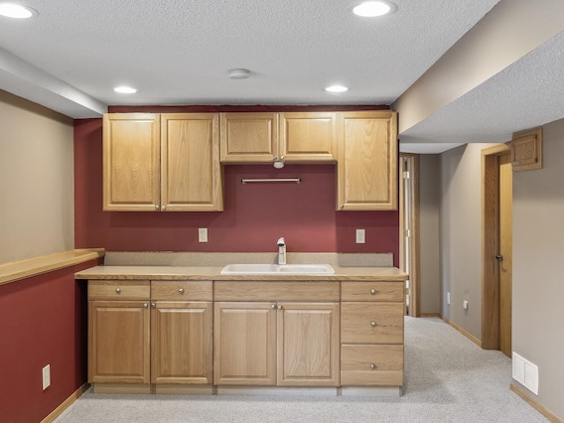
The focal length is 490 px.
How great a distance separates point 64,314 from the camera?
3.25 metres

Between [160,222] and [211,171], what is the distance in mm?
673

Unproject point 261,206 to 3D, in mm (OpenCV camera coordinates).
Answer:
(-166, -44, 3959)

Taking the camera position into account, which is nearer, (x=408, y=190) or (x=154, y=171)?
(x=154, y=171)

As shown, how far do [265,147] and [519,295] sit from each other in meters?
2.13

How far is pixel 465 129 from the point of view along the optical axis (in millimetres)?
3448

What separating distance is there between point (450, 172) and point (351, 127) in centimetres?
237

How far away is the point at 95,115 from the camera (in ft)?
12.5

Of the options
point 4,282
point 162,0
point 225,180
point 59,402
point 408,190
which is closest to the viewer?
point 162,0

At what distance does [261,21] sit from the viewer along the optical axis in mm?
2178

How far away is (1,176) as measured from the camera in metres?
3.00

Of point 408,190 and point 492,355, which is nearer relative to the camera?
point 492,355

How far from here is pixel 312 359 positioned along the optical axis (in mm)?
3397

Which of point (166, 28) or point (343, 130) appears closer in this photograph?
point (166, 28)

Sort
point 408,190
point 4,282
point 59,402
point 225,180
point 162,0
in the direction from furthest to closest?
1. point 408,190
2. point 225,180
3. point 59,402
4. point 4,282
5. point 162,0

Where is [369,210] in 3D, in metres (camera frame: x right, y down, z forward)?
(0.67, -0.01, 3.68)

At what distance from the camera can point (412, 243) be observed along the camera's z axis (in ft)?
19.4

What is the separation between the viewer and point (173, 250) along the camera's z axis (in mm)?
3955

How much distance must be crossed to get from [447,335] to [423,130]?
258 centimetres

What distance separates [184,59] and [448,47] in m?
1.43

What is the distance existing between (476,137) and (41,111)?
3.26 metres

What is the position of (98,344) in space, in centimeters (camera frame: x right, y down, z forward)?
(-130, 94, 344)

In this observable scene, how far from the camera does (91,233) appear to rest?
395 centimetres
